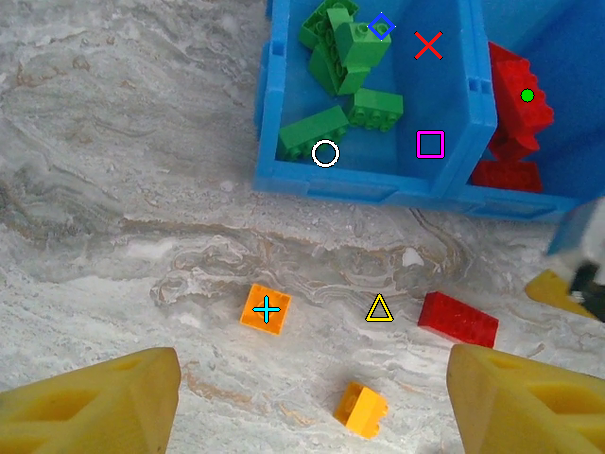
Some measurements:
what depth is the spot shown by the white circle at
347mm
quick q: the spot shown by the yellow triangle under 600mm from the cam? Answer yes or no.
Yes
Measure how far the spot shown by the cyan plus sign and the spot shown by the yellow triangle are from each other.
103mm
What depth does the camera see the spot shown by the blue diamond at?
279mm
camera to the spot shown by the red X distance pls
323mm
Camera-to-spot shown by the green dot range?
312mm
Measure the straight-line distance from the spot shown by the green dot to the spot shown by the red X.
94mm
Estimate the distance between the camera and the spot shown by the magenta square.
305mm
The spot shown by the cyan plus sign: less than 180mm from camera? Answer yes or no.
No
